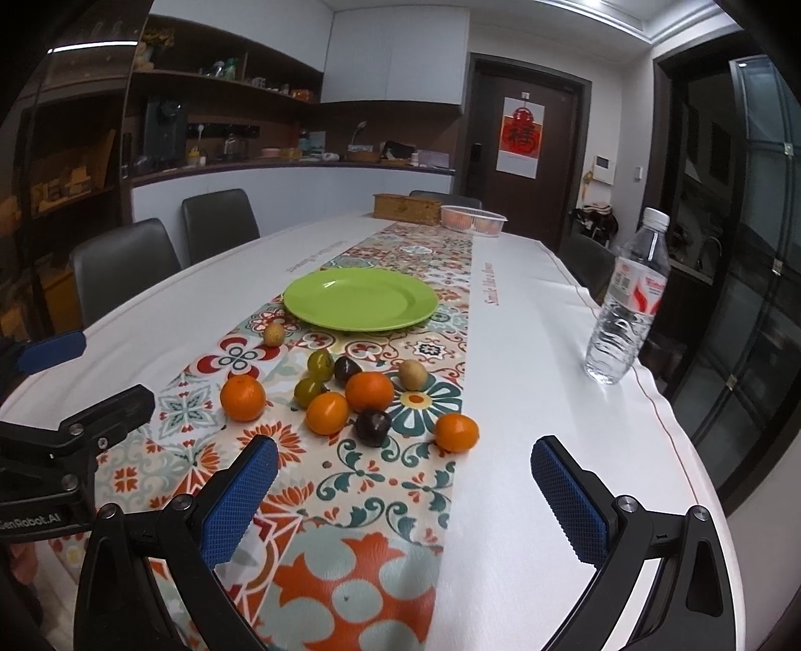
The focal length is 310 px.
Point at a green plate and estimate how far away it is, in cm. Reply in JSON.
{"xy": [357, 299], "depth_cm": 44.3}
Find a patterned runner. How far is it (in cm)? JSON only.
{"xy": [335, 564], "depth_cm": 14.5}
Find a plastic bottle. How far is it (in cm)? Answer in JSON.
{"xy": [641, 272], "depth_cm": 25.7}
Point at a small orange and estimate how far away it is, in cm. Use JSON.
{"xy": [243, 396], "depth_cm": 21.9}
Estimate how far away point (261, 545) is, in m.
0.146
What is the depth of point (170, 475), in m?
0.168
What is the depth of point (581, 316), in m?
0.514
